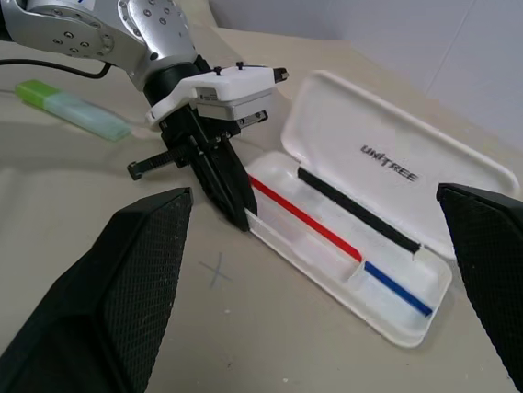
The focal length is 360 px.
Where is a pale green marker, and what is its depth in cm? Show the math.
Position in the image: (70, 108)
Endpoints: (17, 85), (127, 134)
Size in the image = sqrt((127 - 17)^2 + (134 - 85)^2) = 120 px
Real size: about 10.8 cm
Distance from the camera = focal length * real size / size in the image = 360 * 10.8 / 120 = 32.4 cm
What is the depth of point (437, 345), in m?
0.249
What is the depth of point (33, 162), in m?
0.291
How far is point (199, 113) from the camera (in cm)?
26.1
